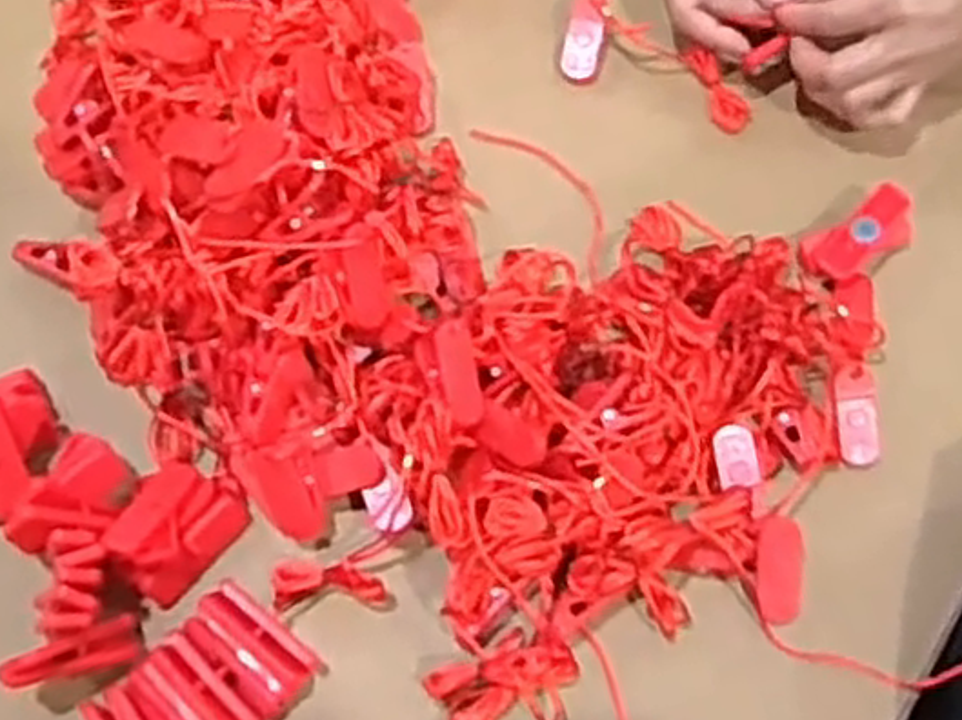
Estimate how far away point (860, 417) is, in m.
0.614
